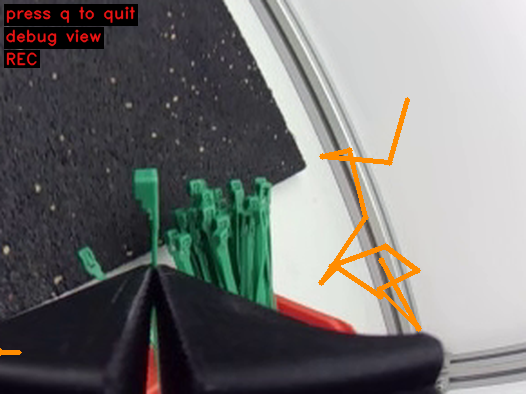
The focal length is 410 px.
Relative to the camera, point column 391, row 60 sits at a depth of 50 centimeters.
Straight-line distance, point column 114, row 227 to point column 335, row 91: 38 centimeters.
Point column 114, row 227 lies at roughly 27 centimeters from the camera.
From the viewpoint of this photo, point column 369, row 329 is 53 centimeters away.
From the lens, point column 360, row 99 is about 54 centimeters away.
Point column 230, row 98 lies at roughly 40 centimeters from the camera.
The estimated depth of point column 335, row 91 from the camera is 54 centimeters.
